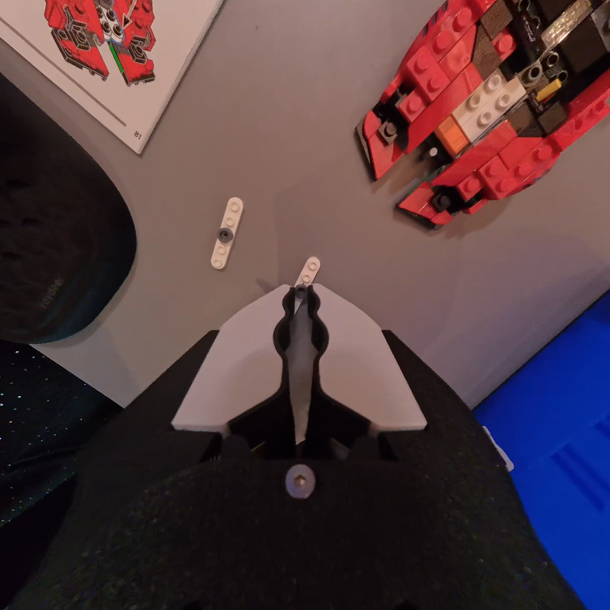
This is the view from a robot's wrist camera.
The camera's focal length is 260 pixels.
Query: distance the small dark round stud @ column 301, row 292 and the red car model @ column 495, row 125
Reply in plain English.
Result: Around 112 mm, point to point.
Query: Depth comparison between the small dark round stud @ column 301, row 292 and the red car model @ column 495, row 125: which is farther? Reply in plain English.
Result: The small dark round stud is the farther one.
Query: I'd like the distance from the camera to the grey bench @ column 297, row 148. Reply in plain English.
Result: About 124 mm.
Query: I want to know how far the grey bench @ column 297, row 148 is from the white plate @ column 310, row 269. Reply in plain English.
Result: About 59 mm.
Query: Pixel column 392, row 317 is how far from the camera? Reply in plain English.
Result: Around 156 mm.
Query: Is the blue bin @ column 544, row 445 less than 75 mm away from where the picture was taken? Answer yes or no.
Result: No
